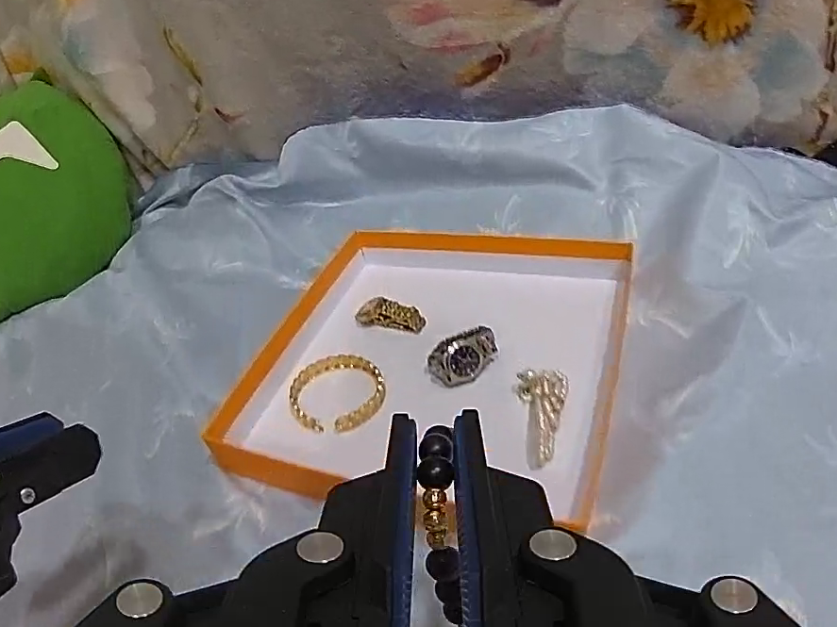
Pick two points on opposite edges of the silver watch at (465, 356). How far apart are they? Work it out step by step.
Actual size ≈ 4.3 cm
Edges: (428, 369), (497, 347)
Size in the image = √((497 - 428)² + (369 - 347)²) = 72 px
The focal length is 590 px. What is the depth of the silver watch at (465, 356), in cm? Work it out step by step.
Depth = focal length × actual size / size in the image = 590 × 4.3 / 72 = 35.2 cm
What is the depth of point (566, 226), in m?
0.41
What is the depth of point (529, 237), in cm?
39.1
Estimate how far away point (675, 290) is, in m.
0.35
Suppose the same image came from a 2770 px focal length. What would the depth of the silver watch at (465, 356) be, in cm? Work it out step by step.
Depth = focal length × actual size / size in the image = 2770 × 4.3 / 72 = 165.4 cm
